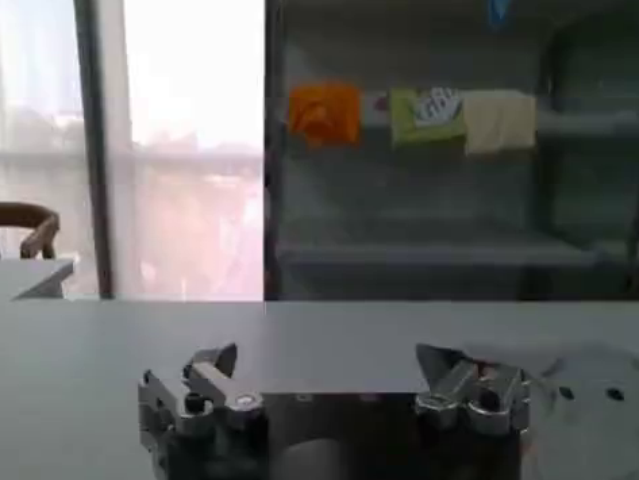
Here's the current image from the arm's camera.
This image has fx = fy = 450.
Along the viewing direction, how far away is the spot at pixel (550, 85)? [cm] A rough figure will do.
153

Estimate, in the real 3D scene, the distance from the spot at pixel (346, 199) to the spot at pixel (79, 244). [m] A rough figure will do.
1.14

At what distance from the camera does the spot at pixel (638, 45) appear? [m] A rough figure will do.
1.18

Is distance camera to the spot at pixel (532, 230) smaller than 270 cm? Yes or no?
Yes.

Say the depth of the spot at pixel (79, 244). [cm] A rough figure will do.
181

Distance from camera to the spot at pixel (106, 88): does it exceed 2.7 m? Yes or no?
No.

